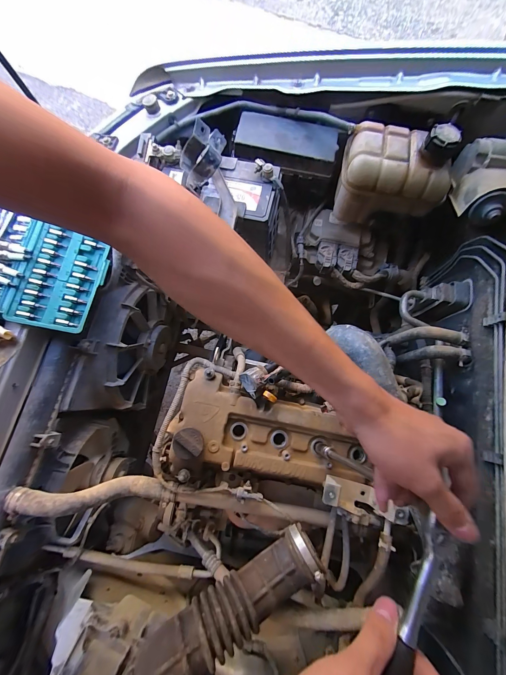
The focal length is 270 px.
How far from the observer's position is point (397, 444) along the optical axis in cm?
20.2

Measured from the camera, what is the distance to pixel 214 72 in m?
0.57

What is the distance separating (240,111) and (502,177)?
52.3 cm

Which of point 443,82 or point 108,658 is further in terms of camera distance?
point 443,82

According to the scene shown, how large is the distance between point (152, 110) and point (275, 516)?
0.86 metres

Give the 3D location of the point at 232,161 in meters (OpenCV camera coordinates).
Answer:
(-0.039, -0.342, 0.526)

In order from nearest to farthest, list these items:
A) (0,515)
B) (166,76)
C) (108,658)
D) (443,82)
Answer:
(108,658) < (0,515) < (443,82) < (166,76)

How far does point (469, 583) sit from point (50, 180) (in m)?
0.68

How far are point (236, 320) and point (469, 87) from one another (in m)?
0.66

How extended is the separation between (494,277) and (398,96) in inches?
15.56

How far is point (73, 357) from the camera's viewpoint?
527 millimetres

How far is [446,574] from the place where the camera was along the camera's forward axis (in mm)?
381

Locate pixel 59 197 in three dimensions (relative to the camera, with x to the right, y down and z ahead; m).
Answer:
(-0.131, -0.095, 0.185)

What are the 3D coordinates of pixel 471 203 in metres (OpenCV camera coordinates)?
(0.389, -0.237, 0.464)

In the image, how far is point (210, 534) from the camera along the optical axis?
606 millimetres

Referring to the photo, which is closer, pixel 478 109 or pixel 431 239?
pixel 478 109

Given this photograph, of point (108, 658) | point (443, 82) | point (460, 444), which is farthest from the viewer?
point (443, 82)

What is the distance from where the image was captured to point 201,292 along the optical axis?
22.0 centimetres

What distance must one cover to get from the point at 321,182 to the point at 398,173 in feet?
0.52

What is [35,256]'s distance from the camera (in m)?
0.49

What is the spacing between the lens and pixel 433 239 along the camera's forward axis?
2.142 ft

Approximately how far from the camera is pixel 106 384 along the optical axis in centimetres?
56.9

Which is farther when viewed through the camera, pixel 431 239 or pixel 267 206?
pixel 431 239
